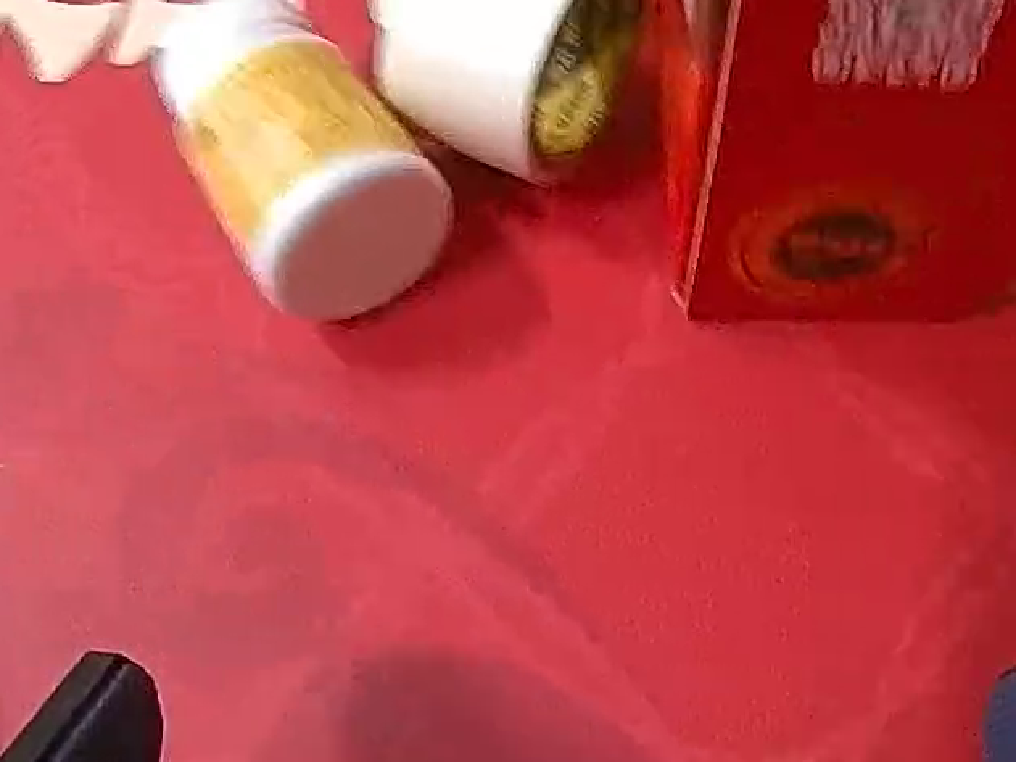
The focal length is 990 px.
[request] In an unaltered print of this photo, which half, right or left, should you tell a friend to check for the yellow-labelled bottle seen at 303,155? Return JSON.
[reply] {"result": "left"}
[request] Pushing the yellow-labelled bottle seen at 303,155 rightward: does that bring it nearer the image centre? Return JSON.
[reply] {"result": "yes"}
